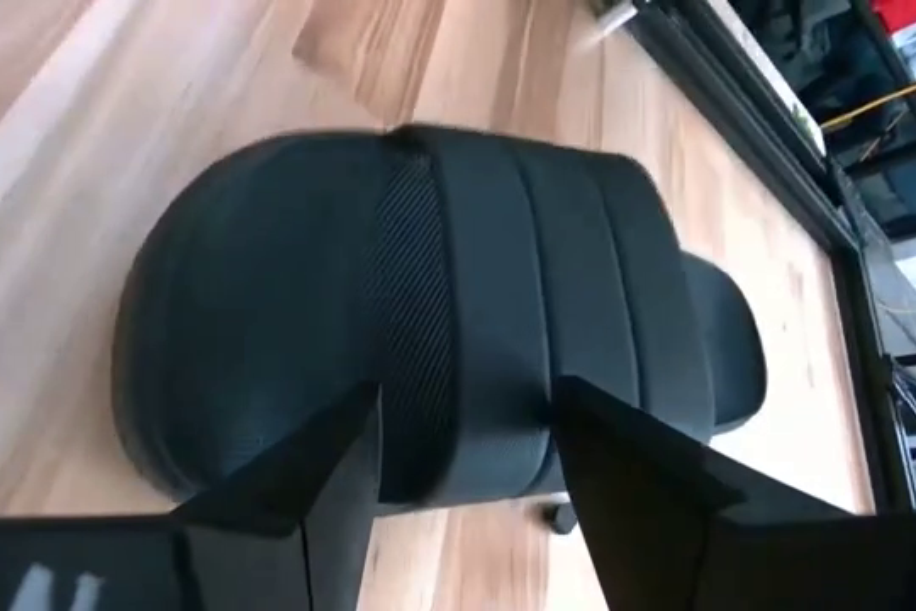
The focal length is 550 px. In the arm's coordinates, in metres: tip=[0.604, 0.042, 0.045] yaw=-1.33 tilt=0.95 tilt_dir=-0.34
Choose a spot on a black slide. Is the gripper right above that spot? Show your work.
Black slide: pixel (431, 314)
Where the gripper would land: (474, 399)
Error right in the image: about -0.014 m
Error up in the image: about 0.014 m
Image right, in the arm's axes = (cos(yaw), sin(yaw)) = (cos(-1.33), sin(-1.33)) = (0.238, -0.971)
Image up, in the arm's axes = (-sin(yaw), cos(yaw)) = (0.971, 0.238)
Move = error right * image right + error up * image up = -0.014 * (0.238, -0.971) + 0.014 * (0.971, 0.238) = (0.010, 0.017) m
New position = tip + move = (0.604, 0.042) + (0.010, 0.017) = (0.614, 0.059) m
Length of the move = sqrt(0.010^2 + 0.017^2) = 0.01972 m
Lined up (within 0.02 m)? 0.01972 < 0.02, so yes
